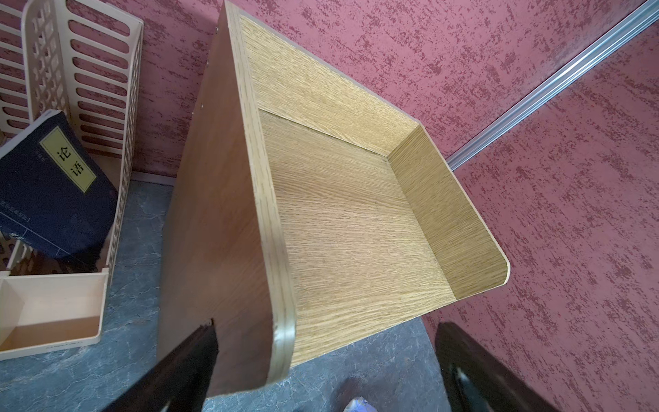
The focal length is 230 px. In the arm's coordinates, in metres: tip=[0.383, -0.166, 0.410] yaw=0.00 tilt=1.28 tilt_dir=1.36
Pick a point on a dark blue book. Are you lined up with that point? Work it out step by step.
Dark blue book: pixel (54, 186)
Where the gripper would land if lowered vertically: (255, 366)
Error right in the picture ~ -0.227 m
Error up in the picture ~ 0.185 m
Picture right, in the arm's axes = (cos(yaw), sin(yaw)) = (cos(0.00), sin(0.00)) = (1.000, 0.000)
Picture up, in the arm's axes = (-sin(yaw), cos(yaw)) = (0.000, 1.000)
Move = error right * picture right + error up * picture up = -0.227 * (1.000, 0.000) + 0.185 * (0.000, 1.000) = (-0.227, 0.185) m
New position = tip + move = (0.383, -0.166) + (-0.227, 0.185) = (0.156, 0.019) m
Distance to move = sqrt((-0.227)**2 + 0.185**2) = 0.293 m
Lined up (within 0.02 m)? 0.293 >= 0.02, so no
